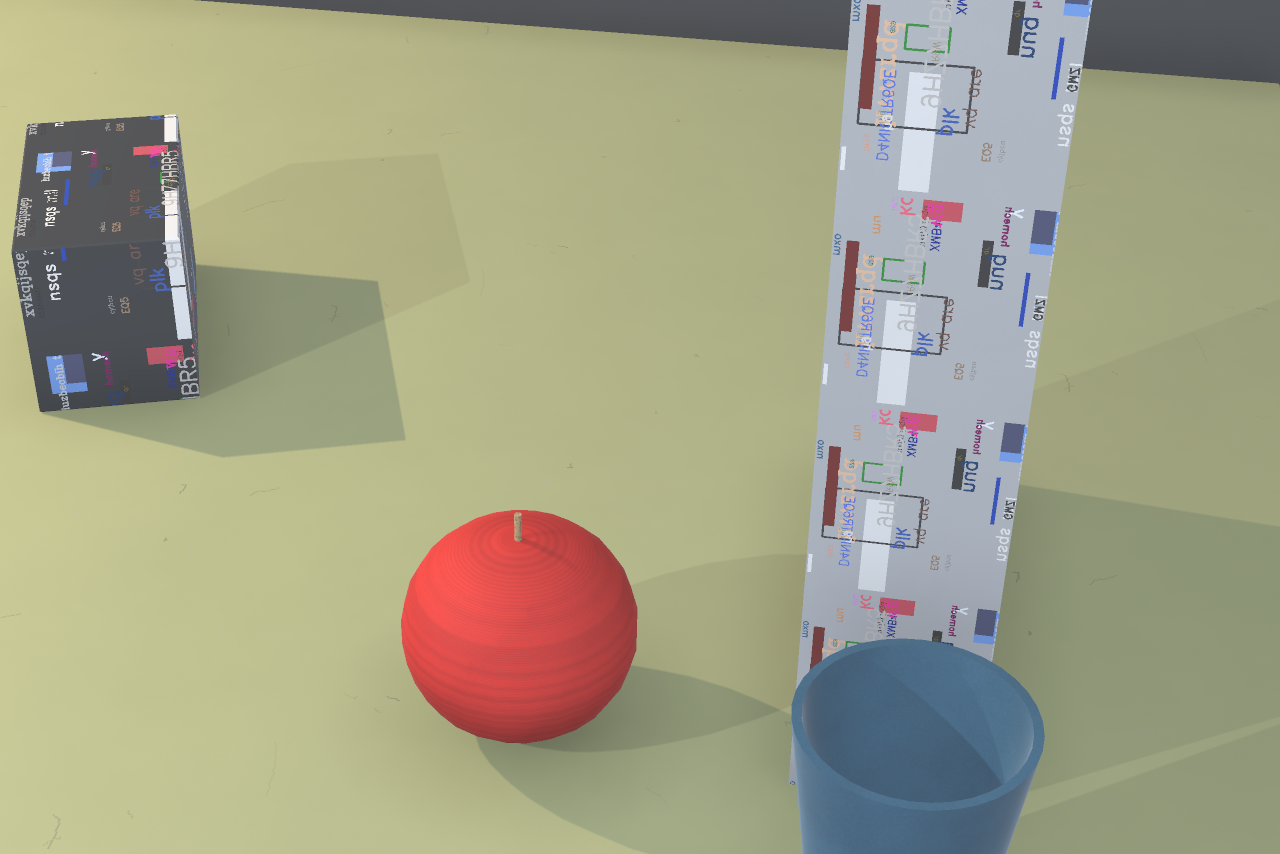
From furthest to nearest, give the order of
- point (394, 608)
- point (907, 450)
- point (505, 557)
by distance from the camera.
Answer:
point (394, 608) → point (505, 557) → point (907, 450)

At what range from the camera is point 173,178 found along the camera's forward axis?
869mm

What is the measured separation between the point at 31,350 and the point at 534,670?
310 millimetres

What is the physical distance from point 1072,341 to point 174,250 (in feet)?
1.316

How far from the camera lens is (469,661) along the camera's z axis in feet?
2.141

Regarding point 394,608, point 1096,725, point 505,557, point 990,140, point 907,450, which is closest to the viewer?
point 990,140

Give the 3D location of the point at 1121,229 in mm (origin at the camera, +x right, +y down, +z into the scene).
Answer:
(242, -99, 1012)

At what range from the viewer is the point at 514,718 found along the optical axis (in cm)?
66.0

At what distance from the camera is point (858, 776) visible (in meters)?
0.624

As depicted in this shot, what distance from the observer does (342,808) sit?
66.8 cm

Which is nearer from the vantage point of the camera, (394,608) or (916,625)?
(916,625)

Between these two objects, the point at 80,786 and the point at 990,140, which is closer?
the point at 990,140

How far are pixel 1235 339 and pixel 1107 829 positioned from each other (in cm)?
33.4

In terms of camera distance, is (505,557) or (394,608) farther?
(394,608)

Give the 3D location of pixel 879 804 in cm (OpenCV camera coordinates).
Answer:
(6.5, 10.3, 55.1)

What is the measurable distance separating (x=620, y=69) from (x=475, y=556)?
1.830ft

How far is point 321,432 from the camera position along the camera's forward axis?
850 millimetres

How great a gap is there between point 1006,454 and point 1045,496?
23.6cm

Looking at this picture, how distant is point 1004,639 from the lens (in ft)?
2.448

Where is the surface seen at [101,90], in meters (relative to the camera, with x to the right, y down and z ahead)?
(-0.300, -0.188, 1.126)

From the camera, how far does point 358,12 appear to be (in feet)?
4.013

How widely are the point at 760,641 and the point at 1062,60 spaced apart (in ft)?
0.943

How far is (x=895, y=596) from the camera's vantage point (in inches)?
24.76
